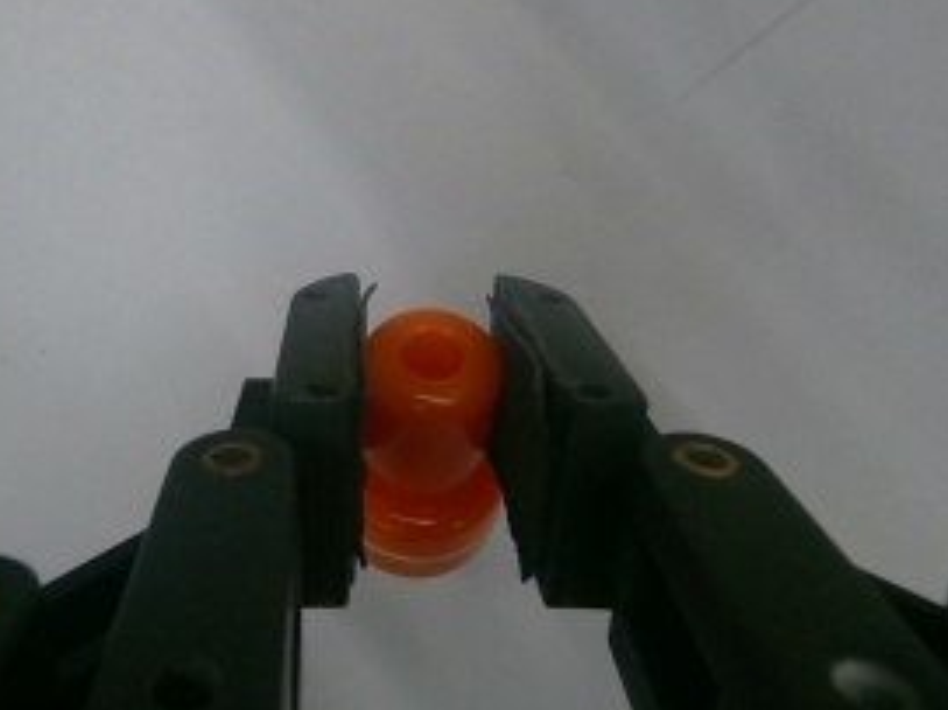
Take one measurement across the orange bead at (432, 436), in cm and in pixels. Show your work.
True size ≈ 3.8 cm
Endpoints: (429, 576), (436, 310)
Apparent size = √((436 - 429)² + (576 - 310)²) = 266 px
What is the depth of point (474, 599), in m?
0.143
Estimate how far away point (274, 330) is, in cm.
15.3
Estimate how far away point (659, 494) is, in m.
0.068
